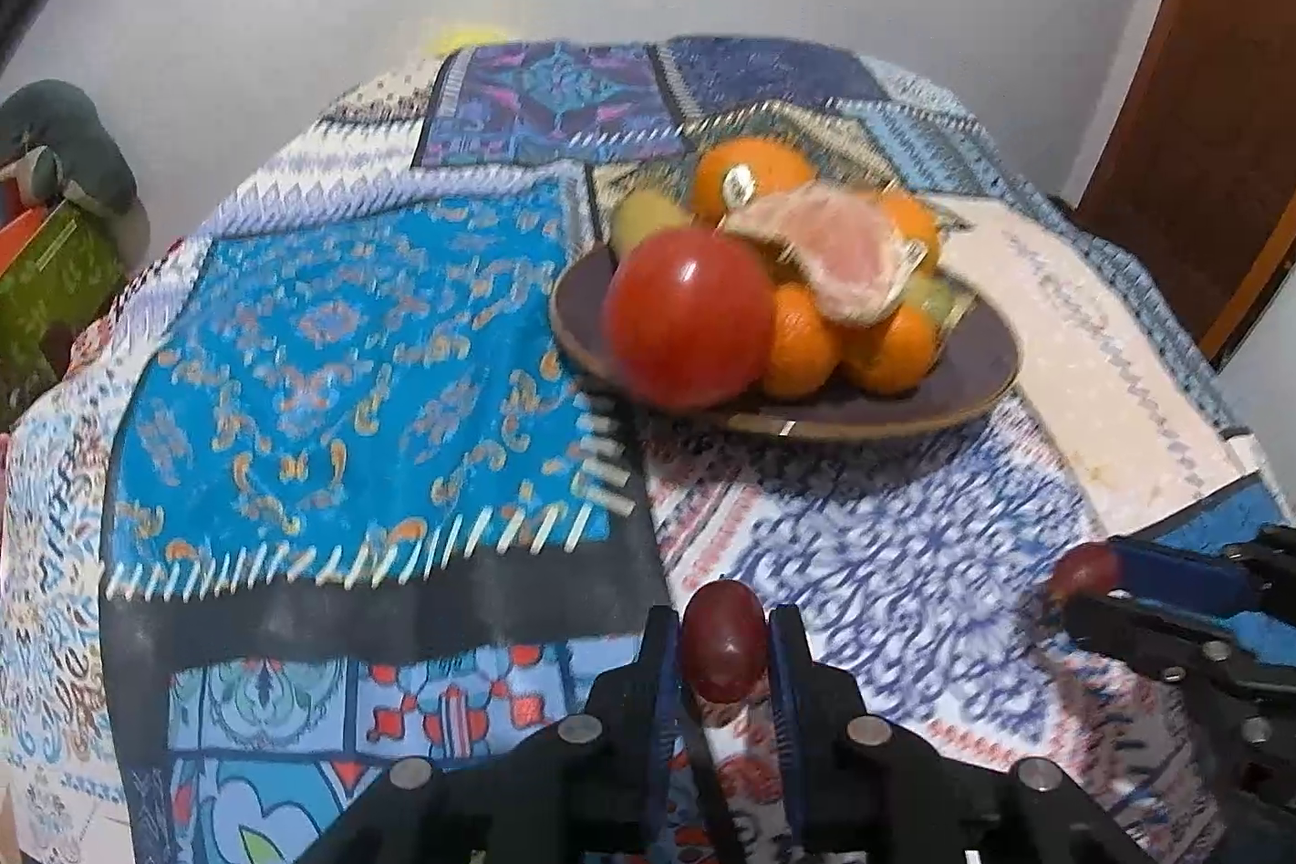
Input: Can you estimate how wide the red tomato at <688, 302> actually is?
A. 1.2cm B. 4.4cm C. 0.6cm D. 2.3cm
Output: B. 4.4cm
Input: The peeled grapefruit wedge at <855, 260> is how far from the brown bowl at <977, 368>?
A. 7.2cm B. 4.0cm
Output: A. 7.2cm
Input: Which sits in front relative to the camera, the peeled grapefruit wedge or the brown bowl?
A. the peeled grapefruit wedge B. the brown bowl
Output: A. the peeled grapefruit wedge
